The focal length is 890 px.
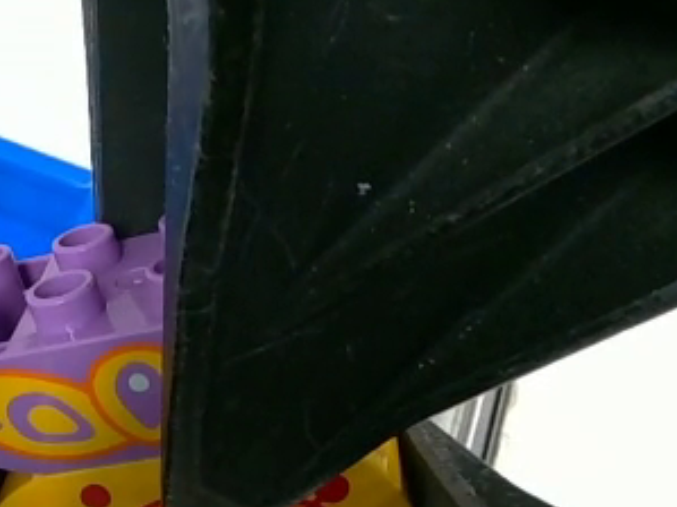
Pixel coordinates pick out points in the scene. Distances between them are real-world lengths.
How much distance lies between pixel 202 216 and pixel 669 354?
1.572 feet

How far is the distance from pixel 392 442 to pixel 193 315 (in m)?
0.048

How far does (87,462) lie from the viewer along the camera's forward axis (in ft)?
0.364

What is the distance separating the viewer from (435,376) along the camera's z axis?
0.100 metres

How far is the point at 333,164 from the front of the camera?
0.083 m

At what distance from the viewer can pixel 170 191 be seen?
87 millimetres

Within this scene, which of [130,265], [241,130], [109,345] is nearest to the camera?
[241,130]

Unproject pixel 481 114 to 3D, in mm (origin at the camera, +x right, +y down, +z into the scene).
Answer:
(13, -13, 85)

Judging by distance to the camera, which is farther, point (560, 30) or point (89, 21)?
point (89, 21)

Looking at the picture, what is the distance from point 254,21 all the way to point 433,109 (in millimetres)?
22

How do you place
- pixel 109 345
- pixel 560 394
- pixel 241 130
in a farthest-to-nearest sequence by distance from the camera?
pixel 560 394, pixel 109 345, pixel 241 130

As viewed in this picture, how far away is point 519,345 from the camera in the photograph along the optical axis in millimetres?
98

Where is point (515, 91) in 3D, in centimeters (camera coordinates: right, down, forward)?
(1.6, -1.5, 8.5)

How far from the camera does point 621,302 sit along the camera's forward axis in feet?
0.312

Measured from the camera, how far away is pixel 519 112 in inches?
3.35

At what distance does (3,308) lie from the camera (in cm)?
11.2

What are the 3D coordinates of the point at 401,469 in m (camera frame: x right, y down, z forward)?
(0.009, 0.032, 0.131)

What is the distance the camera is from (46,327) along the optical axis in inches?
4.20

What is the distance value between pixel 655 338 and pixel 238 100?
0.484m

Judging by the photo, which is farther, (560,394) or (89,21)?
(560,394)

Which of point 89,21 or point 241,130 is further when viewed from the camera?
point 89,21

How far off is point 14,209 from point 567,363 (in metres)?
0.307
